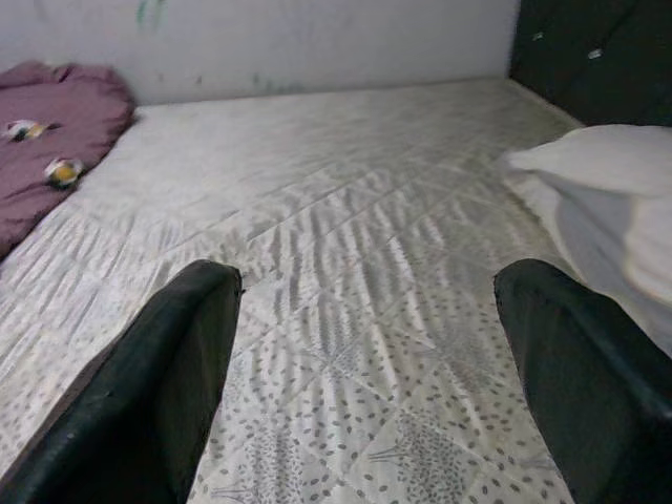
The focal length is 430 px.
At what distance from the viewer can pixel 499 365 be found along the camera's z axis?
514 mm

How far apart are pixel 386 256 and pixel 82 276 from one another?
0.50m

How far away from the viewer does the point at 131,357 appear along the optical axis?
0.206ft

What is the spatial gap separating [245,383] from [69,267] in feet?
1.38

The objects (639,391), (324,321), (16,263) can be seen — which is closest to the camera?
(639,391)

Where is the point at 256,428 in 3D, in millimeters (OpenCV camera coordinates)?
(-85, 194, 465)

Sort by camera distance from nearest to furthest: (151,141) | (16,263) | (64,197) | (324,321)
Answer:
(324,321) < (16,263) < (64,197) < (151,141)

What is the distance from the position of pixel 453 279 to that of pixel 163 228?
526 mm

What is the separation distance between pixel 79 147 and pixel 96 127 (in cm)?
11.9

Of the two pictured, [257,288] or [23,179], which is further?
[23,179]

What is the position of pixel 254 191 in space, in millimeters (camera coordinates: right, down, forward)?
(-168, -118, 891)

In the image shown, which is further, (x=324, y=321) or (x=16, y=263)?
(x=16, y=263)

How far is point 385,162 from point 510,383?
23.72 inches

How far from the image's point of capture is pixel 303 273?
672 millimetres

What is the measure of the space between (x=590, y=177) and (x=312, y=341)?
1.503ft

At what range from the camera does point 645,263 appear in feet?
1.63

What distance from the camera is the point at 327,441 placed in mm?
448

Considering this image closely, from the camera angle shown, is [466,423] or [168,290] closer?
[168,290]

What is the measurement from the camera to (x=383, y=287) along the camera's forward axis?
2.092 feet

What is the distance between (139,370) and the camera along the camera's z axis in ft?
0.20

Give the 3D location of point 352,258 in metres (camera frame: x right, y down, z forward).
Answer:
(0.026, 0.016, 0.695)

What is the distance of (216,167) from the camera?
994 millimetres

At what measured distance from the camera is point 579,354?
73 millimetres
